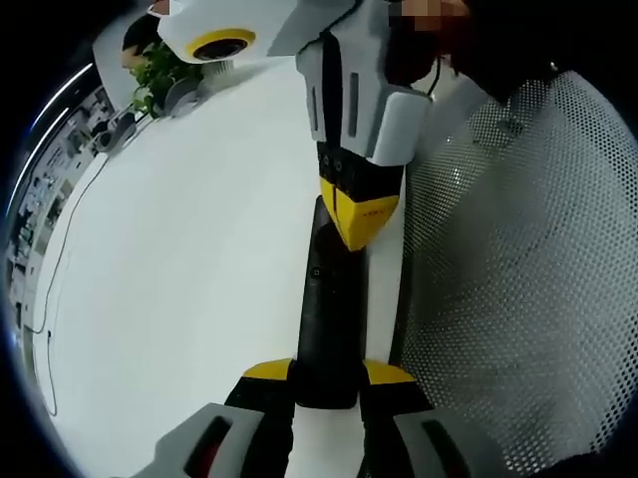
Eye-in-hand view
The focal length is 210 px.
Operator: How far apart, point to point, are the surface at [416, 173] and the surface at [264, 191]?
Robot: Around 14.8 centimetres.
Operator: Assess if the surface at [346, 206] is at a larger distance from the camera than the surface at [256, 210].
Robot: No.
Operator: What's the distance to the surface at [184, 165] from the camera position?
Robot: Around 21.4 centimetres.
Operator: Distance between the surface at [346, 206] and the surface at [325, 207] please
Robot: Around 6.2 centimetres.
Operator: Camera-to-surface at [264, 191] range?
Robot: Around 18.4 centimetres.
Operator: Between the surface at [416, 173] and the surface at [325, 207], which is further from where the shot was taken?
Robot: The surface at [416, 173].
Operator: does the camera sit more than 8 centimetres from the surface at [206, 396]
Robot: Yes.
